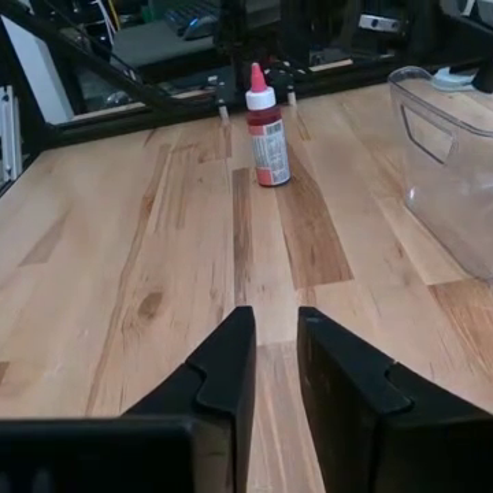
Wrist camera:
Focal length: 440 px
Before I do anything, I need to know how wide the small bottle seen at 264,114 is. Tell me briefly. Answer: About 3.4 cm across.
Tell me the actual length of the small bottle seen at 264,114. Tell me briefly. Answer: It comes to about 11.9 cm.
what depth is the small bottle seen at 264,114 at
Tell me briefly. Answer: 42.7 cm.
